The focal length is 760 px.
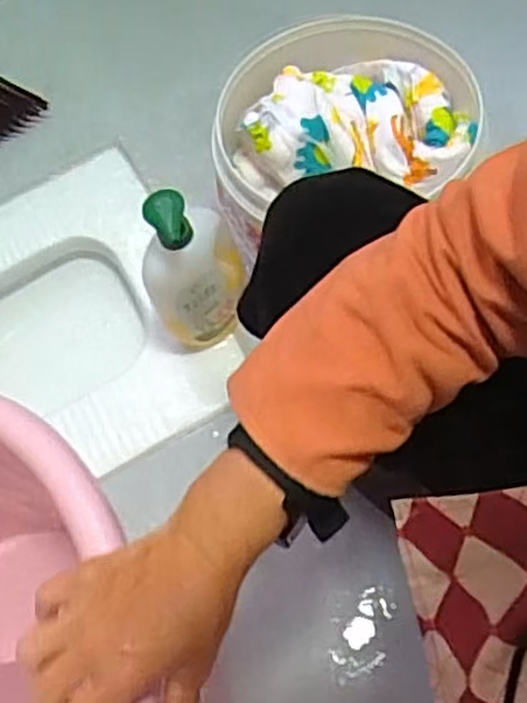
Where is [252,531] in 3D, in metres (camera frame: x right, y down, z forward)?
(-0.007, 0.089, 0.397)

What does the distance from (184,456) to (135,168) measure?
449 mm

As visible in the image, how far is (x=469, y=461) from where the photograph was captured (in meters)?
0.682

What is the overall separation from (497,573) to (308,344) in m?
0.195

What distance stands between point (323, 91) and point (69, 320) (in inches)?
21.62

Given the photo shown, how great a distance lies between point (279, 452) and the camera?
0.387 m

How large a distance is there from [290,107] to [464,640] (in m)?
0.506

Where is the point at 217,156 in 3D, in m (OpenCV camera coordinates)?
(-0.049, -0.206, 0.785)

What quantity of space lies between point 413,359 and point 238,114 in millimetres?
537

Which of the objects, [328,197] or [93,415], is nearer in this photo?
[328,197]

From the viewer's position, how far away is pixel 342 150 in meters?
0.775

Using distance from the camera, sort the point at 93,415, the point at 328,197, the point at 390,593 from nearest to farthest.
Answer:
the point at 328,197 → the point at 390,593 → the point at 93,415

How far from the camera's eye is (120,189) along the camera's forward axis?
1.080 metres

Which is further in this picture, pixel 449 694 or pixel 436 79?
pixel 436 79

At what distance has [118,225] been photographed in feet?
3.527

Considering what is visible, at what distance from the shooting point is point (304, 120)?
0.750 m

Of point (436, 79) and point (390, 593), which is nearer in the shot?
point (436, 79)

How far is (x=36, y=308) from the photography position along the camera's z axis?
1114mm

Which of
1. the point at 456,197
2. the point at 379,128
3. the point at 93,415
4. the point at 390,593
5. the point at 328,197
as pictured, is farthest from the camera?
the point at 93,415

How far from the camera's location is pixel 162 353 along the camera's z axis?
0.947 meters

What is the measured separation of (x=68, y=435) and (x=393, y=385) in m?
0.640

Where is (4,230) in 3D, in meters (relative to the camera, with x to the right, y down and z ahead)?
(-0.376, -0.176, 1.062)

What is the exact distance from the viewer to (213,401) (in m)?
0.951
